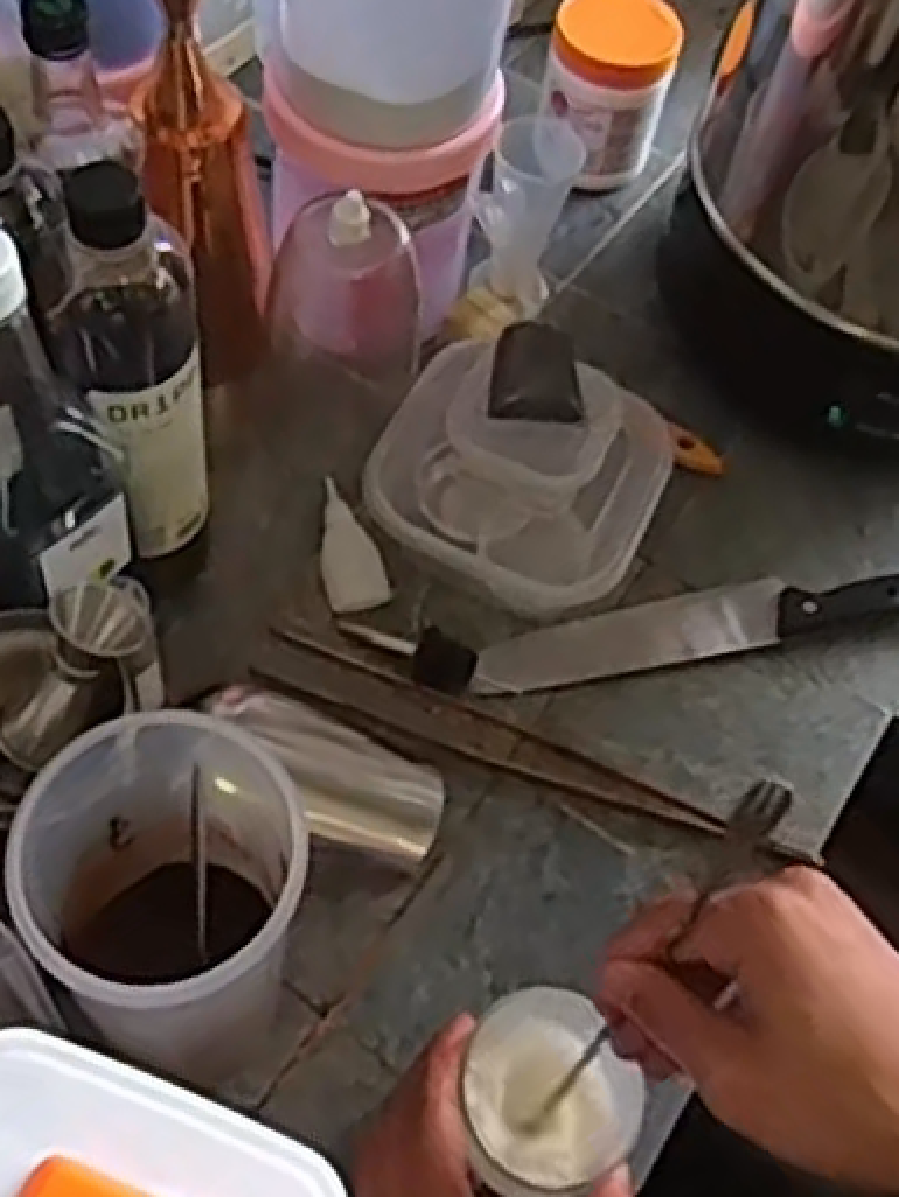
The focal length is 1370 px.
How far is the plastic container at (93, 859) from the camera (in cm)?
55.5
